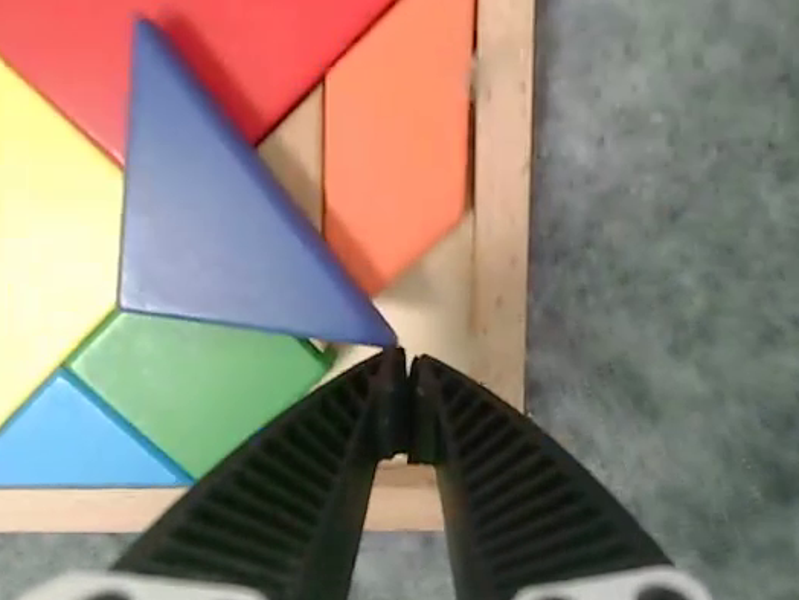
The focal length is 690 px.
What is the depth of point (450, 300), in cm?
13.2
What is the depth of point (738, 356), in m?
0.142
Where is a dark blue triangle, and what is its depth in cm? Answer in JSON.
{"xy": [221, 248], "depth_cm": 12.0}
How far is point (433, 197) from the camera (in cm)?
12.6
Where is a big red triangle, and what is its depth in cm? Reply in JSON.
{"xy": [263, 3], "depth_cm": 11.9}
